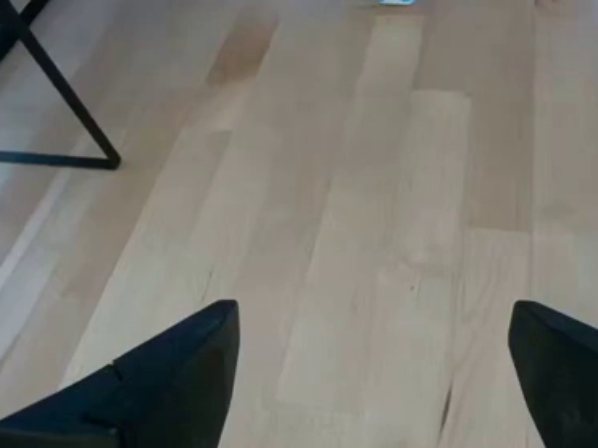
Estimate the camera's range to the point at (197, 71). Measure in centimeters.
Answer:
49 cm
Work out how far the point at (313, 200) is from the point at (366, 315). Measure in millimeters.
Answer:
100 mm
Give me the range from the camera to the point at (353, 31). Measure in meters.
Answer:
0.49 m
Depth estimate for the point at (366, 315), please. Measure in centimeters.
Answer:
32 cm
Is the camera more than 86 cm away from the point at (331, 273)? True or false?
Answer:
false
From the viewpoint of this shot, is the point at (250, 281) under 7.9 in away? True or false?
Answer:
false
